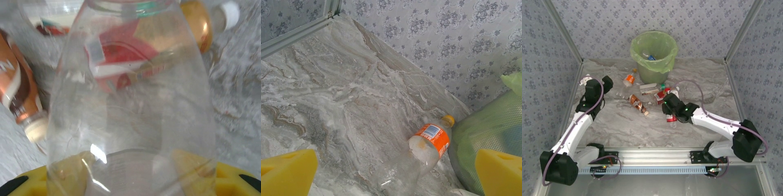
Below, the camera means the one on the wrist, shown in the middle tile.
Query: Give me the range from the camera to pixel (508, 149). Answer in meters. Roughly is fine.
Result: Approx. 0.28 meters
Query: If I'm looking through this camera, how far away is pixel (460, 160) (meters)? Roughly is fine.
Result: Approx. 0.37 meters
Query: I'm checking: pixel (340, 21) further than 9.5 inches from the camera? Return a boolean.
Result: True
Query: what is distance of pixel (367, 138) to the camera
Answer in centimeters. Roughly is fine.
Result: Approx. 33 centimeters
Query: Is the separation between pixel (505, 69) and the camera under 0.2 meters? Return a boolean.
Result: False
